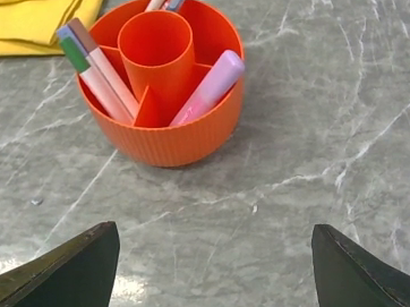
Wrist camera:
Depth-wise, along the approach, the round orange ribbed plastic pot at [157, 140] lies in front of the fingers by 18.2 cm.
In this image, the round orange ribbed plastic pot at [157, 140] sits on the gripper's left.
